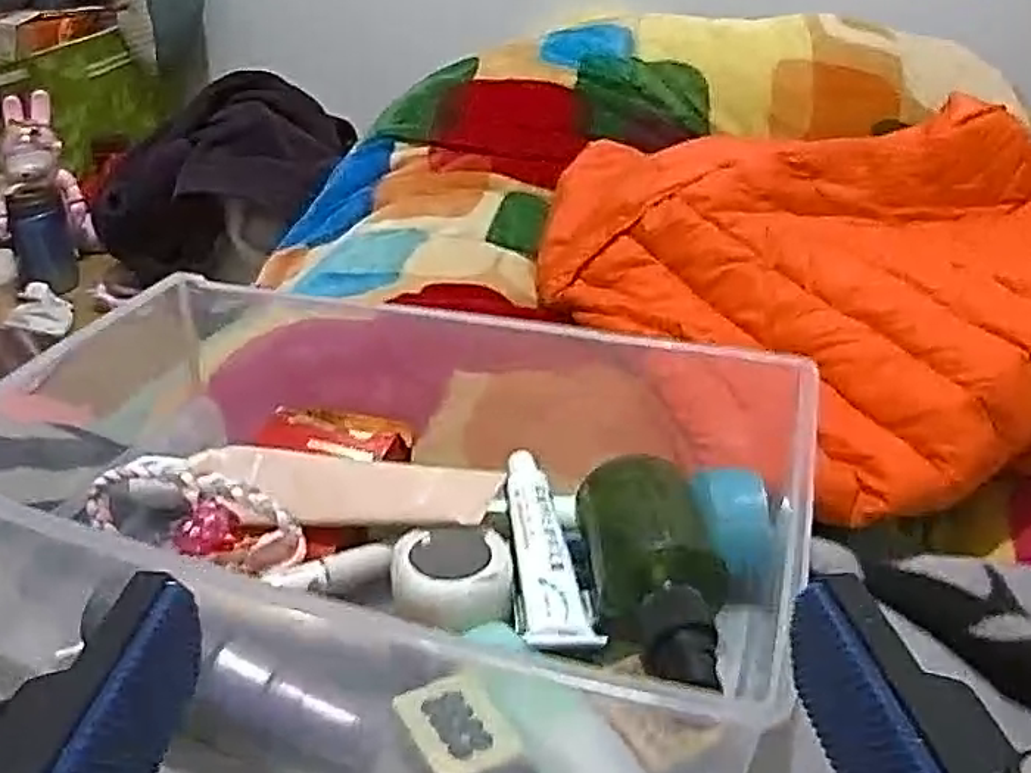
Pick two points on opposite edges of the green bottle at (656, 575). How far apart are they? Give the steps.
Real span ≈ 3.9 cm
Edges: (595, 589), (722, 561)
Span in the image = √((722 − 595)² + (589 − 561)²) = 130 px
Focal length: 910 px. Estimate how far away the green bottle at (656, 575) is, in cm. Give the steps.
Distance from the camera = focal length × real span ÷ span in the image = 910 × 3.9 ÷ 130 = 27.3 cm
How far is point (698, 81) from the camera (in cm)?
89.2
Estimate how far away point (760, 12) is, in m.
1.610
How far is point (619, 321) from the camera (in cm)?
57.3
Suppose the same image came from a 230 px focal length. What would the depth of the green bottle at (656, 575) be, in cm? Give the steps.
Distance from the camera = focal length × real span ÷ span in the image = 230 × 3.9 ÷ 130 = 6.9 cm
